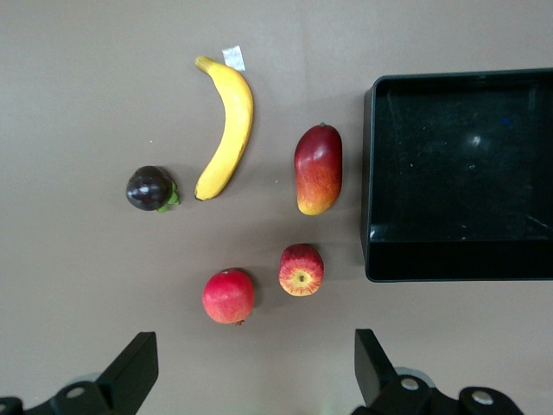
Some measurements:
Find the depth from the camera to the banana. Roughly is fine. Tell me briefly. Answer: 0.43 metres from the camera.
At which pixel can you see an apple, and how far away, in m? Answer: (300, 269), 0.46 metres
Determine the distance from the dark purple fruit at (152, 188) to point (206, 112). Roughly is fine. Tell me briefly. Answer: Just about 0.13 metres.
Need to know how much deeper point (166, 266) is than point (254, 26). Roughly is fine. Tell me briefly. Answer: 0.12 metres farther.
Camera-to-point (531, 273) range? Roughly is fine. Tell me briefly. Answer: About 0.41 metres.
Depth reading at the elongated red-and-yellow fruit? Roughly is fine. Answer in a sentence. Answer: It's about 0.42 metres away.
